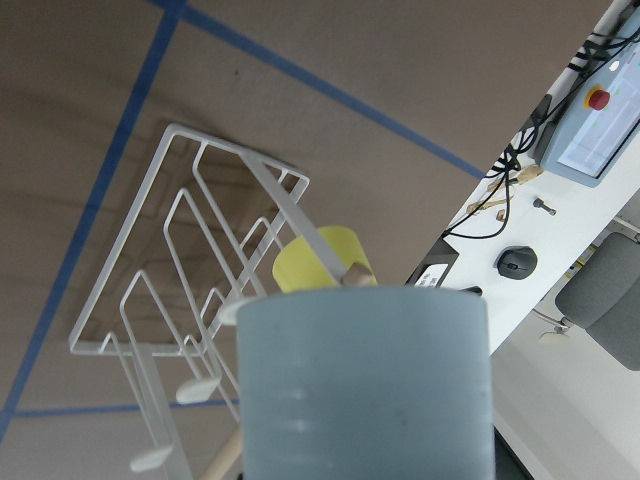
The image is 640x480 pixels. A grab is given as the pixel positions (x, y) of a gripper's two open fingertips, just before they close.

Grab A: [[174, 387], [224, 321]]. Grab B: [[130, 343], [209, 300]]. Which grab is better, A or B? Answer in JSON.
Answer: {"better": "A", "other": "misses"}

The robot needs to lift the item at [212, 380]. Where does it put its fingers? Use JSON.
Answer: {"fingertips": [[151, 372], [225, 336]]}

